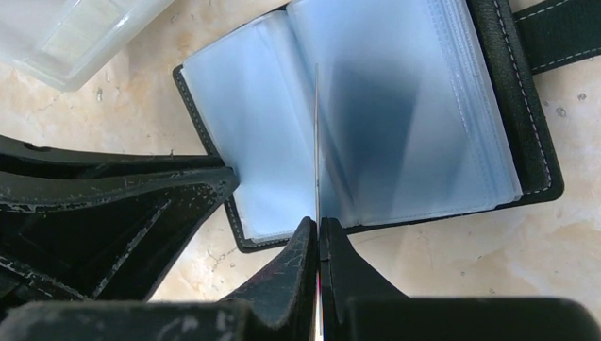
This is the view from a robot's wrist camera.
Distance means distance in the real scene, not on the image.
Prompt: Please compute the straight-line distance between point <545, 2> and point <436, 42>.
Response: Best guess: 36 millimetres.

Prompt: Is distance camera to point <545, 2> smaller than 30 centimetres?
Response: yes

